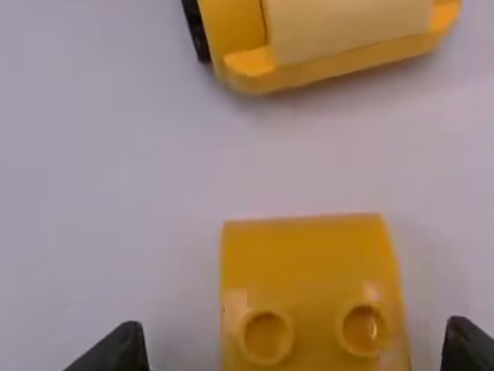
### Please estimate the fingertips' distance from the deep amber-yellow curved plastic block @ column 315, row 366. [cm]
Around 1.3cm.

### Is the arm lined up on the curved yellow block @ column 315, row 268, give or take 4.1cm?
Yes.

